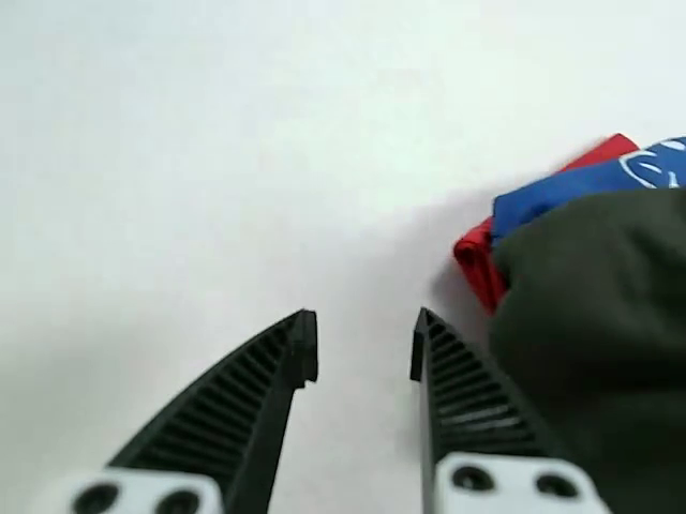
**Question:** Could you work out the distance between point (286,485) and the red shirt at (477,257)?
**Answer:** Straight line: 0.143 m.

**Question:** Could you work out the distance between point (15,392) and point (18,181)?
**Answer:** Straight line: 0.108 m.

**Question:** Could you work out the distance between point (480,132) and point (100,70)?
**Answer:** Straight line: 0.225 m.

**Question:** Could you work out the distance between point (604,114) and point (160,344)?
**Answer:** Straight line: 0.299 m.

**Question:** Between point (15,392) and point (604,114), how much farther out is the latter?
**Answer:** Around 0.086 m deeper.

